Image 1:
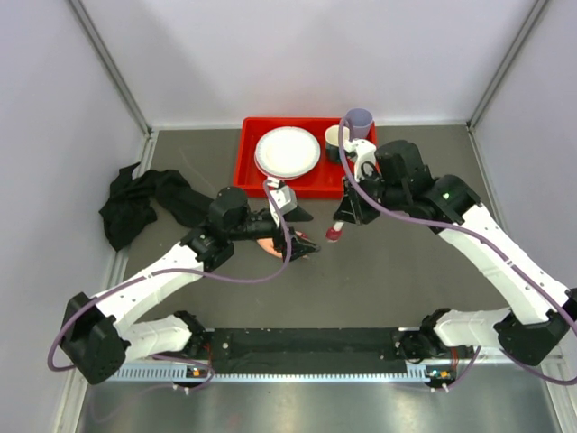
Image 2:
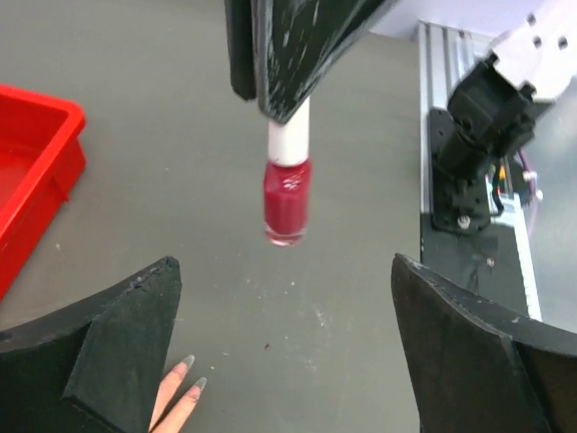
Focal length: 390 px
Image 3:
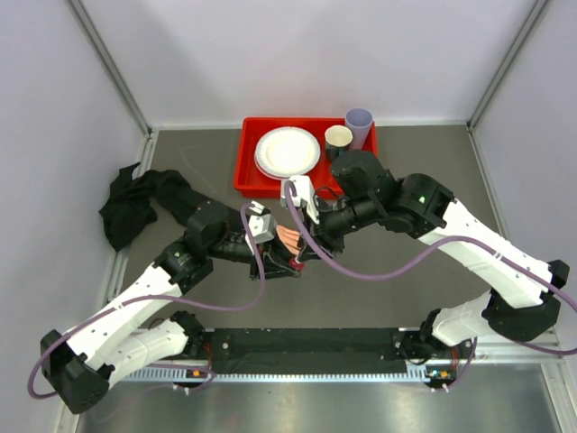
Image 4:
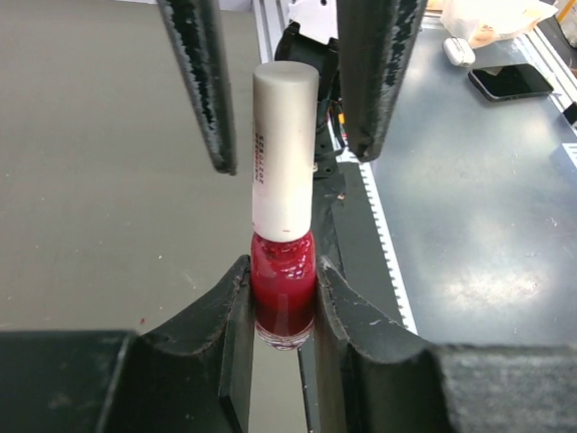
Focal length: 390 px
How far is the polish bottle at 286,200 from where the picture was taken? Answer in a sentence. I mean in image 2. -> Relative to the camera, the polish bottle at 286,200 sits at a depth of 160 mm.
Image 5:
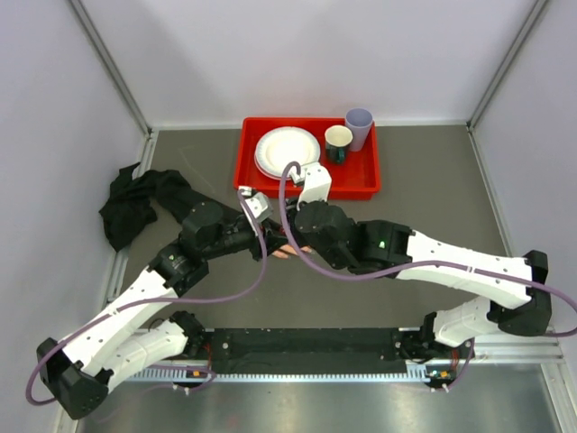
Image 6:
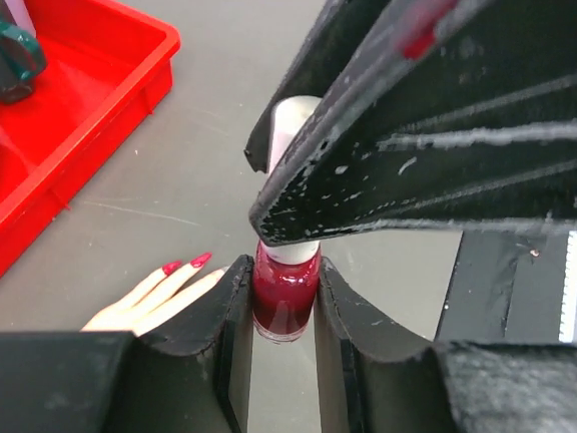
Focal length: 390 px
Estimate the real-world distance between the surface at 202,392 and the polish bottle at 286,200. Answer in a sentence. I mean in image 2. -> Measured point to point, the surface at 202,392 and the polish bottle at 286,200 are 250 mm apart.
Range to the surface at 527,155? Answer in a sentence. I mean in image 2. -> Seen from the camera, the surface at 527,155 lies at a depth of 536 mm.
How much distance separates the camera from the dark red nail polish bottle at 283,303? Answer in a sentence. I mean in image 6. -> The dark red nail polish bottle at 283,303 is at a depth of 111 mm.
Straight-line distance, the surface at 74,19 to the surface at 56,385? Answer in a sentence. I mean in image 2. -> The distance of the surface at 74,19 from the surface at 56,385 is about 655 mm.
